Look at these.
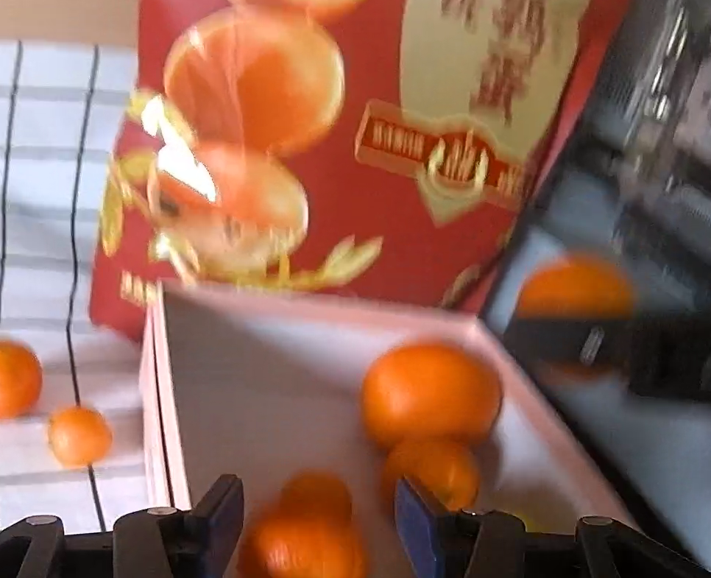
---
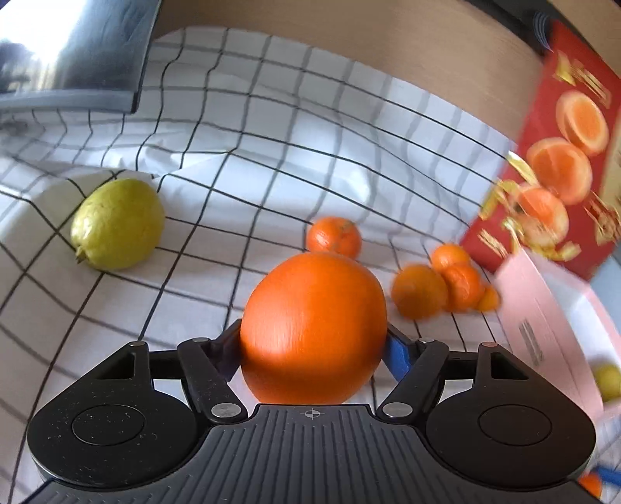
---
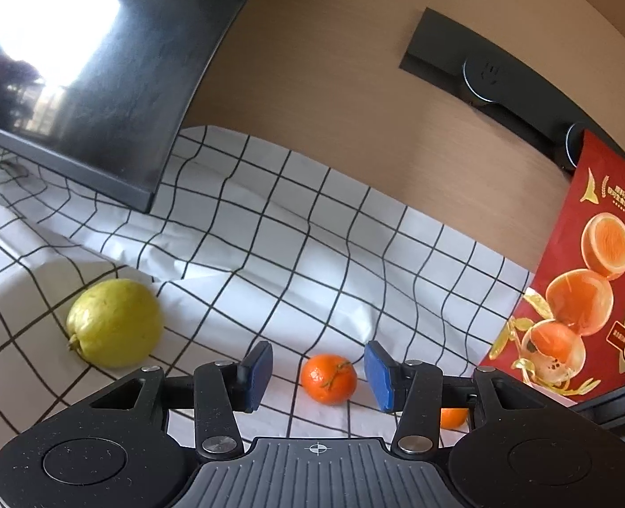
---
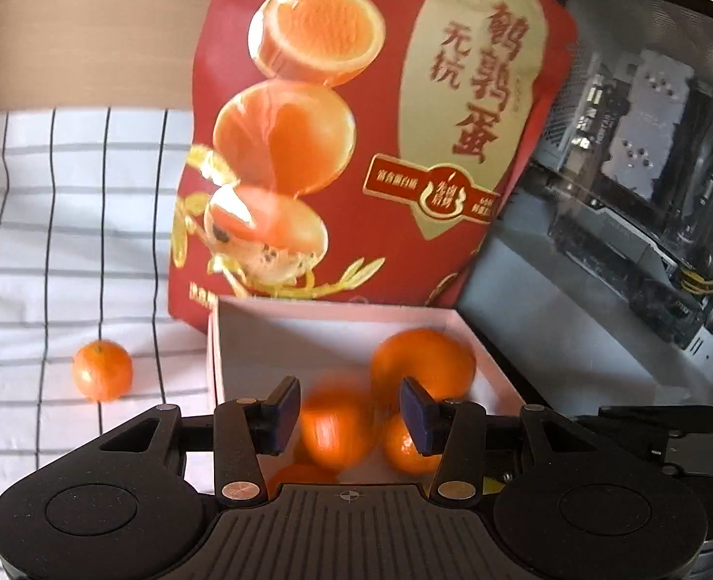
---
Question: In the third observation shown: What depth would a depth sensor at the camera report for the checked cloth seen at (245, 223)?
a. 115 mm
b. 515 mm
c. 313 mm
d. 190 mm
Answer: c. 313 mm

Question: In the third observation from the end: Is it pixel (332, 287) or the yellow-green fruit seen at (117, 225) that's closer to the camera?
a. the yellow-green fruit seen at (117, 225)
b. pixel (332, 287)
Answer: b. pixel (332, 287)

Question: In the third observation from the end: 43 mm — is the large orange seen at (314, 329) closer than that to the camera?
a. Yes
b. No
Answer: b. No

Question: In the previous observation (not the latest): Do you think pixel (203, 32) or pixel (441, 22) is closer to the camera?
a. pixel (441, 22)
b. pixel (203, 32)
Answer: b. pixel (203, 32)

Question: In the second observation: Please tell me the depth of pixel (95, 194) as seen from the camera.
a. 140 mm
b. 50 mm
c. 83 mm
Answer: a. 140 mm

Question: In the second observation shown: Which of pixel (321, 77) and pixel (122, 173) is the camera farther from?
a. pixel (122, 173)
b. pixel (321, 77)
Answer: b. pixel (321, 77)

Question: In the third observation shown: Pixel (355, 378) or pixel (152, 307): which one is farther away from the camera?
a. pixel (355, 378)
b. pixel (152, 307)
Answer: a. pixel (355, 378)

